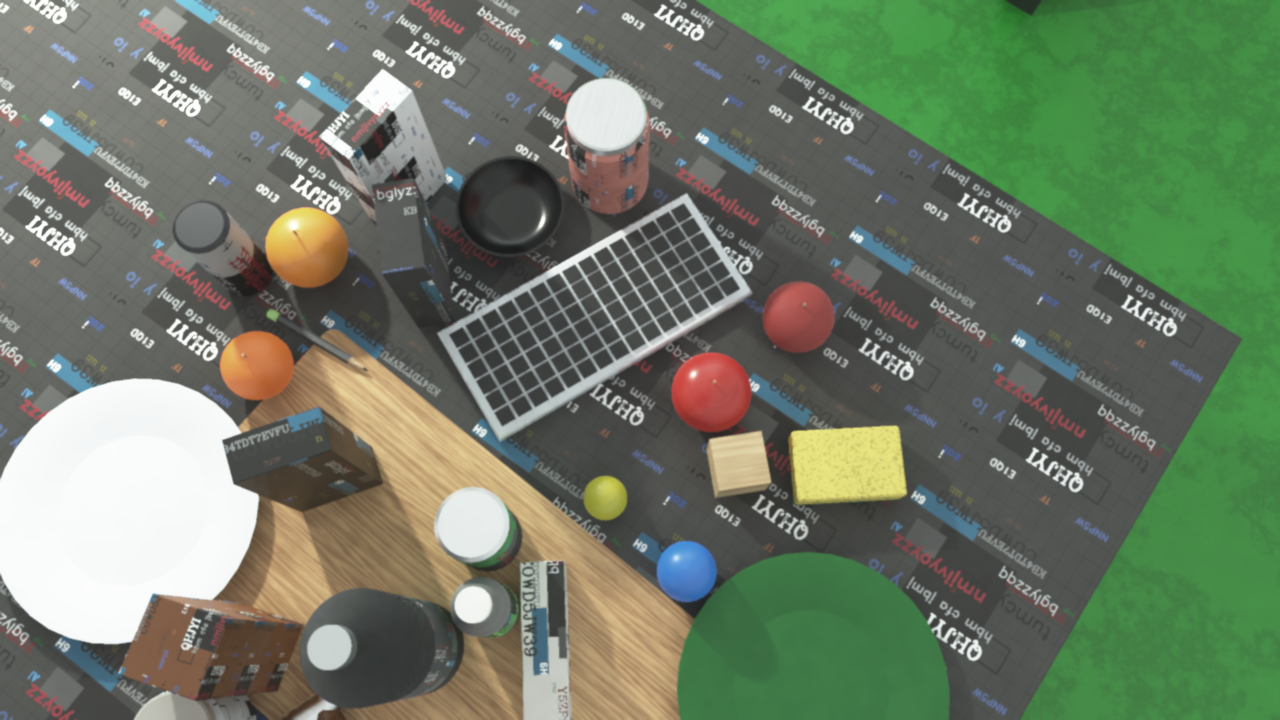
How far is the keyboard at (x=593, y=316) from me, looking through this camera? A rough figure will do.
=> It's 1103 mm away.
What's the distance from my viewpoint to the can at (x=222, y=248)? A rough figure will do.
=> Roughly 1009 mm from the viewpoint.
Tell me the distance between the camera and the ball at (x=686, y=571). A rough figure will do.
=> It's roughly 997 mm from the lens.
